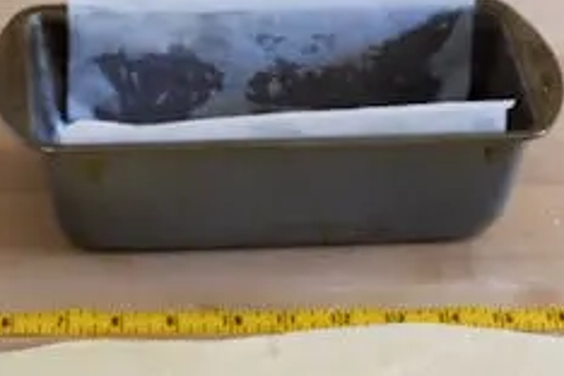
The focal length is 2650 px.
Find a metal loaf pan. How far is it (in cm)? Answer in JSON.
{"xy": [275, 169], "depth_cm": 121.0}
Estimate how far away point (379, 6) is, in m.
1.27
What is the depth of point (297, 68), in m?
1.28
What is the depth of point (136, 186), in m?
1.21
